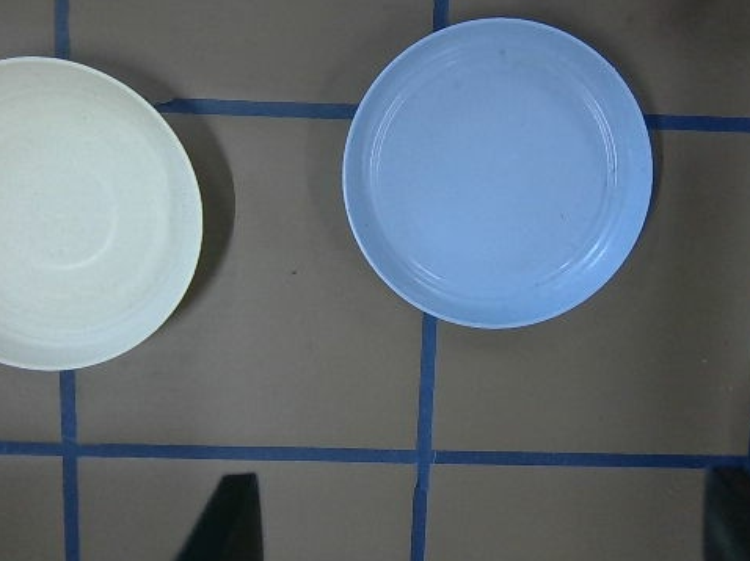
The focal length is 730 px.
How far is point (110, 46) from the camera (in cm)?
47.7
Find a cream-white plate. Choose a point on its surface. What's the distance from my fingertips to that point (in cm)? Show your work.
Where the fingertips would meet: pixel (478, 491), depth ≈ 16.0 cm
Cream-white plate: pixel (60, 199), depth ≈ 48.2 cm
Forward = object depth - fingertip depth = 48.2 - 16.0 = 32.2 cm
Right of the fingertips ≈ -25.7 cm
Down from the fingertips ≈ -7.3 cm
Straight-line distance = sqrt(forward^2 + right^2 + down^2) = sqrt(32.2^2 + (-25.7)^2 + (-7.3)^2) = 41.8 cm
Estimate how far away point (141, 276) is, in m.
0.489
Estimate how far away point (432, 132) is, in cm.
48.6
